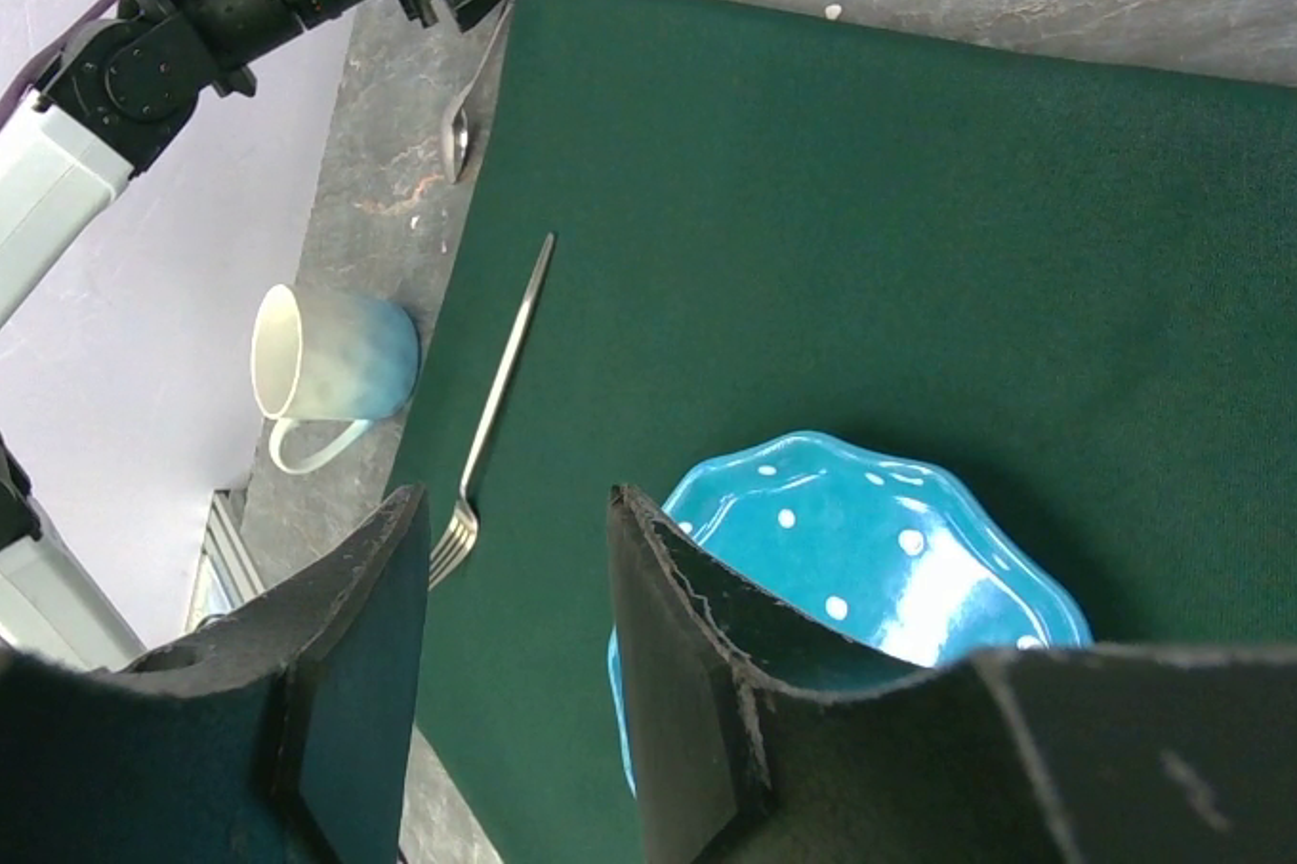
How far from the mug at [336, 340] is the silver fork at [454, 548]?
Straight-line distance, the silver fork at [454, 548] to the mug at [336, 340]: 0.152 metres.
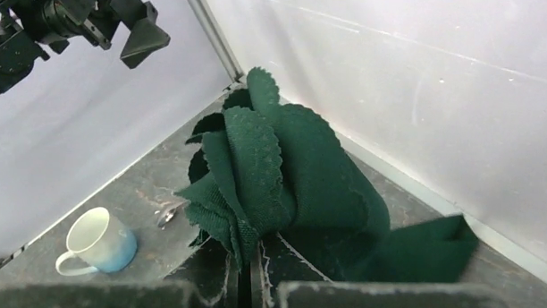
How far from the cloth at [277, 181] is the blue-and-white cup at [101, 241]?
Straight-line distance, the blue-and-white cup at [101, 241] to the cloth at [277, 181]: 0.582 metres.
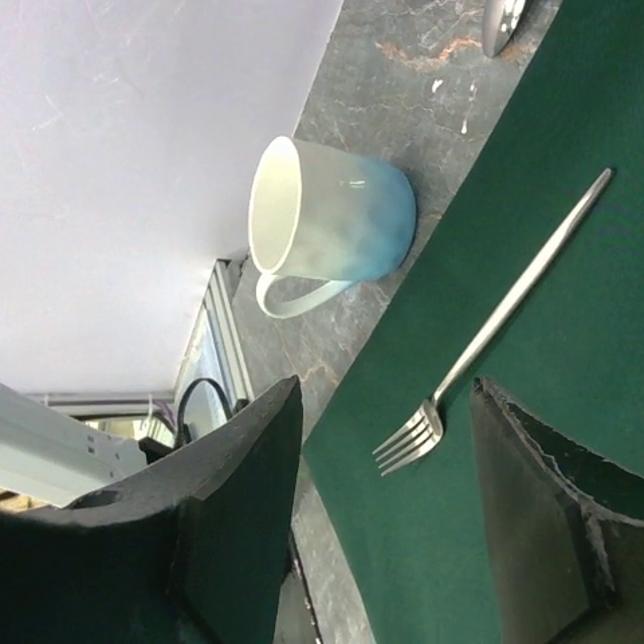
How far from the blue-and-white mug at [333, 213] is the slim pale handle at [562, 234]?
Straight-line distance, the slim pale handle at [562, 234] to the blue-and-white mug at [333, 213]: 0.140 metres.
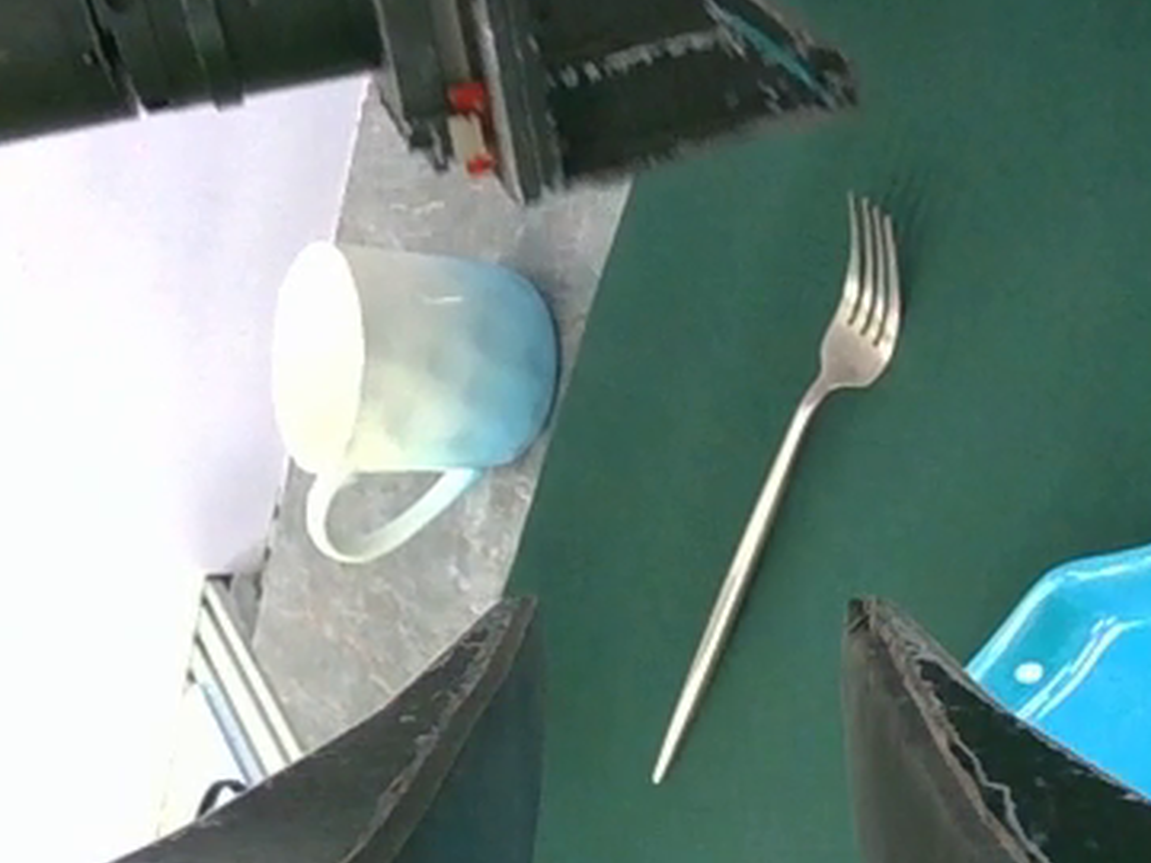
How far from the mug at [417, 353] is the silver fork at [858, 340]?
Straight-line distance, the silver fork at [858, 340] to the mug at [417, 353]: 0.187 metres.
